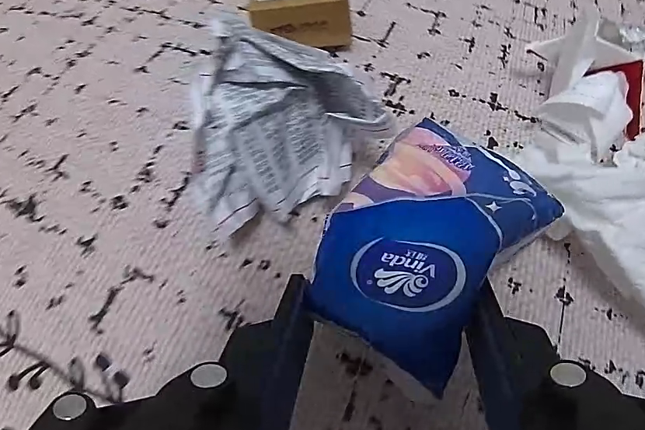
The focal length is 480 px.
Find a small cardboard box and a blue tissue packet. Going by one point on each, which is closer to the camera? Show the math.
Small cardboard box: pixel (297, 6), depth: about 20.3 cm
Blue tissue packet: pixel (409, 249), depth: about 10.9 cm
Depths: 10.9 < 20.3
Closer: blue tissue packet
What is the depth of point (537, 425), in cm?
6.8
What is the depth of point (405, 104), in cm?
21.0
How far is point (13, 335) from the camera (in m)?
0.117
